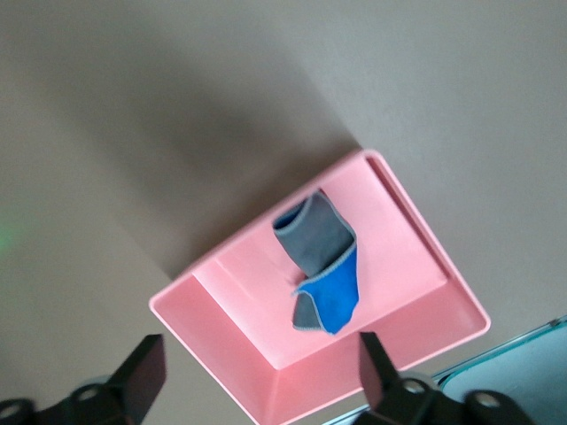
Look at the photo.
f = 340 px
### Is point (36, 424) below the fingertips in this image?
Yes

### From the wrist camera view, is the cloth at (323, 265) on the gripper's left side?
No

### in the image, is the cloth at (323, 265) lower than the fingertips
No

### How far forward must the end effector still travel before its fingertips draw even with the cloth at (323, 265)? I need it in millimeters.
266

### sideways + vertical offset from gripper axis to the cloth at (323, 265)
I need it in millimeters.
right by 61 and down by 36

